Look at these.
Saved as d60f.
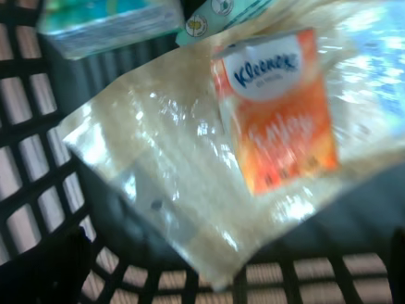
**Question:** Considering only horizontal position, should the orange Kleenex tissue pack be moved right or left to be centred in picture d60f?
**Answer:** left

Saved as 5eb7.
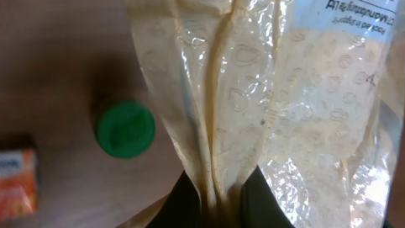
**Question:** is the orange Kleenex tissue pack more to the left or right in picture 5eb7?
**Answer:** left

